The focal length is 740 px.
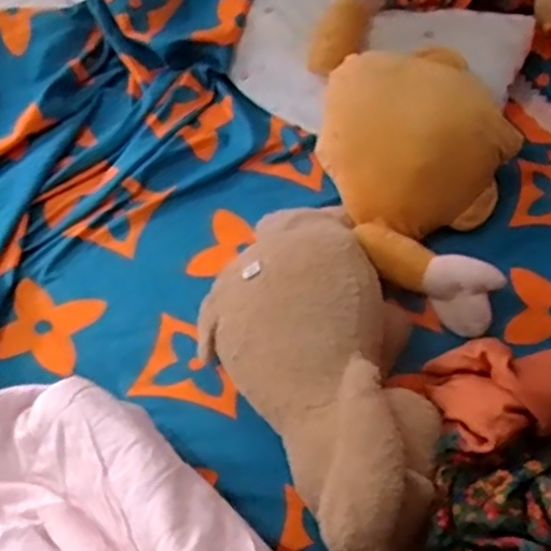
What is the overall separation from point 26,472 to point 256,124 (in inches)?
26.95

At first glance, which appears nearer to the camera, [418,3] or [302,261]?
[302,261]

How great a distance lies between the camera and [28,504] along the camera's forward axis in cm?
82.2

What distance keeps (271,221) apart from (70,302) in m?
0.317

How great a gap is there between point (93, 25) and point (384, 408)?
973 millimetres

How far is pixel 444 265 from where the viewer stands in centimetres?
99.6

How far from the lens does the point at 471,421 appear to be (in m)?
0.791

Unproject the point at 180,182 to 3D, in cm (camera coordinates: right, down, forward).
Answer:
(-15.1, -14.8, 122.5)

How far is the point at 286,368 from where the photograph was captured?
2.877ft

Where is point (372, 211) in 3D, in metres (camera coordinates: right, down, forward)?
(0.146, -0.094, 1.099)

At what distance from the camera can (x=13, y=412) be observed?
34.95 inches

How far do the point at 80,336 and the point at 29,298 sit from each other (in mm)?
107

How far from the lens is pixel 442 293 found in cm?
101.7

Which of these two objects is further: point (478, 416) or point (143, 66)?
point (143, 66)

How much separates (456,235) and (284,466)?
447 millimetres

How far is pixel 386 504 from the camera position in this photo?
29.39 inches

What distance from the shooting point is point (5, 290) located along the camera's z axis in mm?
1117

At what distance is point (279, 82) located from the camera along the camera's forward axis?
1.278 metres

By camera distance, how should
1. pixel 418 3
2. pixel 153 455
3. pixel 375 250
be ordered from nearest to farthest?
pixel 153 455
pixel 375 250
pixel 418 3

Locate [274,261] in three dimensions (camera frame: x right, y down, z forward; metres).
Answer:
(0.000, -0.017, 0.942)

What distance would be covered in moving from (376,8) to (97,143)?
51.9cm

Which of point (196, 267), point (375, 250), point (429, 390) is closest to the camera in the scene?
point (429, 390)
